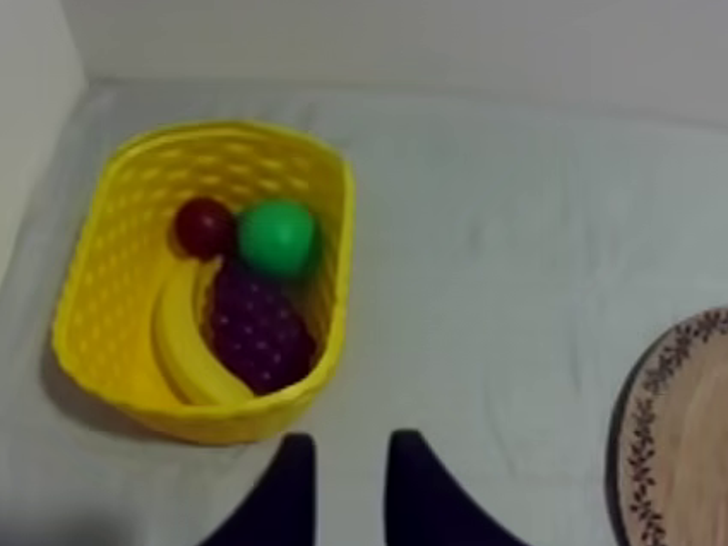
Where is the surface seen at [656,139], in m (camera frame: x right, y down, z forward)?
(0.311, -0.140, 0.644)

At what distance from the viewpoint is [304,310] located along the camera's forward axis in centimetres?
49.1

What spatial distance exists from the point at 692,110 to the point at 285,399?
53.9 cm

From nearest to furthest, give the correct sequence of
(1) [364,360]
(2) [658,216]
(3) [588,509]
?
(3) [588,509] < (1) [364,360] < (2) [658,216]

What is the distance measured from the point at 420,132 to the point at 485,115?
0.238 ft

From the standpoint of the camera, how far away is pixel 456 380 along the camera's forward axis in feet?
1.669

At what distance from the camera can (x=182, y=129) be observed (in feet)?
1.580

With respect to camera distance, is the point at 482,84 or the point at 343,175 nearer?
the point at 343,175

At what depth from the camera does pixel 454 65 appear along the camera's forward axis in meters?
0.636

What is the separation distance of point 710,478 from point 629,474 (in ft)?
0.250

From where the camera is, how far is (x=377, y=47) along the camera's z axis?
0.627 m

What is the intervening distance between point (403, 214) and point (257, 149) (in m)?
0.153

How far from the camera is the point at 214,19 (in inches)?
24.01

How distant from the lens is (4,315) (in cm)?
51.3

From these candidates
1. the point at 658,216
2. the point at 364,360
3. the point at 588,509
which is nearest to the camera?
the point at 588,509

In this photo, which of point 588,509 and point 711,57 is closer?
point 588,509

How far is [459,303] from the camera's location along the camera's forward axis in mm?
543

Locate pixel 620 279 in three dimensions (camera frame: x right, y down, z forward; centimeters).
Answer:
(22.7, 0.6, 55.5)

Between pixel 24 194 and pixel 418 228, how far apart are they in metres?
0.364

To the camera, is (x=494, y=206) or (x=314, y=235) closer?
(x=314, y=235)

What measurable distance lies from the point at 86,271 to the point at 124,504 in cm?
17.4

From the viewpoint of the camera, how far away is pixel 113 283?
0.461 meters

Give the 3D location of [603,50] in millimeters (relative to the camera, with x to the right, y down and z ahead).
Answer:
(238, -218, 598)
